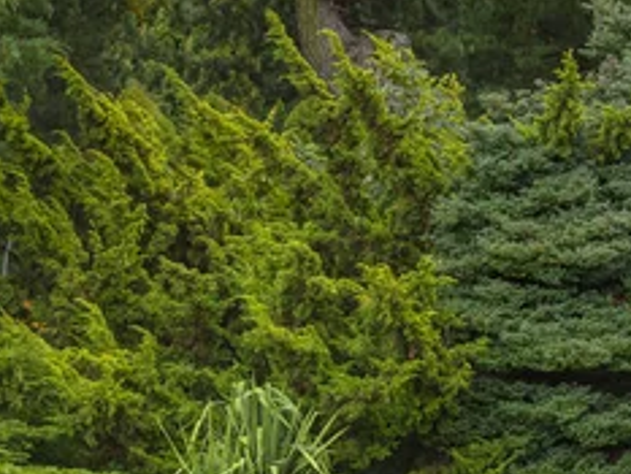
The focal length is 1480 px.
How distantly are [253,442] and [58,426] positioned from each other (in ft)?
3.48

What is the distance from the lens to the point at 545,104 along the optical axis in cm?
679

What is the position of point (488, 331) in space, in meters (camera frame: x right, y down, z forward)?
(0.77, 0.42, 6.60)

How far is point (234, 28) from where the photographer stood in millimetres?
13621

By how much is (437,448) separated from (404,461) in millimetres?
233

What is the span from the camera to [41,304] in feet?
26.9

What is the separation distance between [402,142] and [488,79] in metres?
7.93

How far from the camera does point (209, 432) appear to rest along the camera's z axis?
6680 millimetres

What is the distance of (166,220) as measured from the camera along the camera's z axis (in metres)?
8.08

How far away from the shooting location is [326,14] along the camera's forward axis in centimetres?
1244

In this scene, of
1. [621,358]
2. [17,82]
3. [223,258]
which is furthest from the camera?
[17,82]

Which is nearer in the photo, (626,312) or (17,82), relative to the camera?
(626,312)

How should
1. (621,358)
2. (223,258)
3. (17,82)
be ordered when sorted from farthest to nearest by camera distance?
(17,82), (223,258), (621,358)

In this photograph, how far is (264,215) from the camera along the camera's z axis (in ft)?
25.4

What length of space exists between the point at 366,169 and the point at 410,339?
1036 millimetres

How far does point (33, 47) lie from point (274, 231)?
252cm

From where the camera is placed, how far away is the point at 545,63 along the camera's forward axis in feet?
46.5

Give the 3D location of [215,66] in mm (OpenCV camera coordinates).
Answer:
(-915, -1572, 13760)

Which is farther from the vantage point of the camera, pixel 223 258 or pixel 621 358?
pixel 223 258

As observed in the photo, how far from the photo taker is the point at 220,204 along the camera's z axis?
774 cm

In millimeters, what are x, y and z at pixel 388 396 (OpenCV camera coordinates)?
(317, 687, 6419)

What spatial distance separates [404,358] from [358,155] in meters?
1.10

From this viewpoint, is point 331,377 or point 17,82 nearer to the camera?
point 331,377
